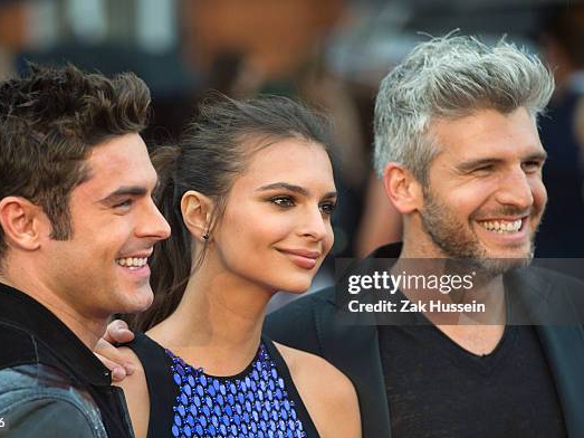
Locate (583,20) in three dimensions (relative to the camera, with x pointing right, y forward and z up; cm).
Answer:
(139, 1259, 94)

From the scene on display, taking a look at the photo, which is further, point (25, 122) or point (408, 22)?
point (408, 22)

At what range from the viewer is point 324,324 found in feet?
23.2

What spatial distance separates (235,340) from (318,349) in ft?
1.58

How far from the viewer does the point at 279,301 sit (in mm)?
11062

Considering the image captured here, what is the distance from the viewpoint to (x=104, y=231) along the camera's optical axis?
18.6 ft

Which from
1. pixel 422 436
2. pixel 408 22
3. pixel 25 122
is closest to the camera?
pixel 25 122

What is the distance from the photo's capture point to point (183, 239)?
6.89 m

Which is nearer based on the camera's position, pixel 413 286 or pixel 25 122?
pixel 25 122

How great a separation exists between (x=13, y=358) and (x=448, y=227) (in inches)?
85.4

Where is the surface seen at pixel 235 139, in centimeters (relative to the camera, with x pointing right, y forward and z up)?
(-15, 678, 21)

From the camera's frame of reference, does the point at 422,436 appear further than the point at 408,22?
No

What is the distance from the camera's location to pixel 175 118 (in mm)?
14340

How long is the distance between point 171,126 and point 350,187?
1.94 m

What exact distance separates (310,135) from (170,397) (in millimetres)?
941

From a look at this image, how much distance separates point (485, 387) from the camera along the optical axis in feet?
22.5

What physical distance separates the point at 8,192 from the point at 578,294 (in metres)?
2.12

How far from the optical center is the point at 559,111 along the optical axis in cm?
1163

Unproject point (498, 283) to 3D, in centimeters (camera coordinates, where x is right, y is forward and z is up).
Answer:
(57, 727, -18)

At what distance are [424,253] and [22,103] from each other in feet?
5.81

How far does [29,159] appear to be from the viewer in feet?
18.2

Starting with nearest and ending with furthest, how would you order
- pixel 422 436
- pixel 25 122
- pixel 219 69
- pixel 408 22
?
pixel 25 122
pixel 422 436
pixel 219 69
pixel 408 22

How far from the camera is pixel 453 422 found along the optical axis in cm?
671
